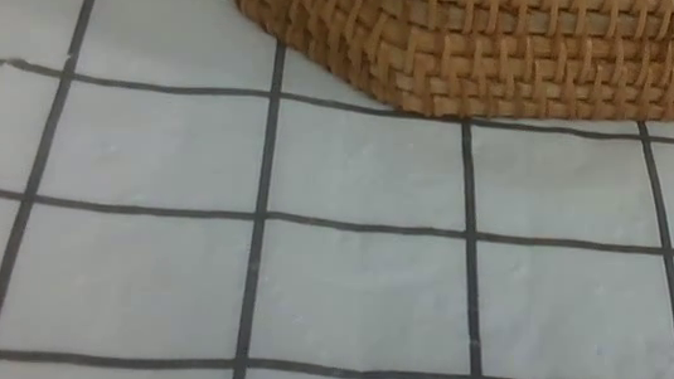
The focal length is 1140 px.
Find the depth of the point at (51,200). -> 10.3 in
How far from the camera would you say the point at (38,18) is? -> 11.9 in
Could you estimate how far the point at (102,40) is from the camera? -> 11.7 in
The point at (95,346) and the point at (383,147): which of them is farther from the lens? -> The point at (383,147)
Let me know whether the point at (39,141) is farther from the camera than 5 in. -> Yes
What's the distance from my viewpoint to the point at (56,291)? -> 9.7 in
